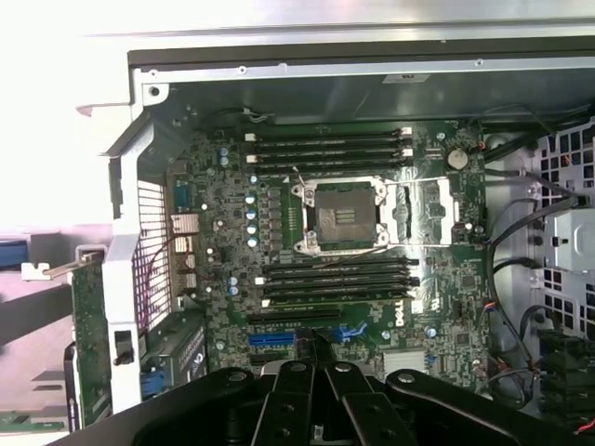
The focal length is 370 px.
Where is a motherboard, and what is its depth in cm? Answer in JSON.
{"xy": [339, 229], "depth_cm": 35.7}
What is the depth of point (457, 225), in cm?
35.4
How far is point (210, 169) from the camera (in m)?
0.353
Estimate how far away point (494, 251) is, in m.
0.355
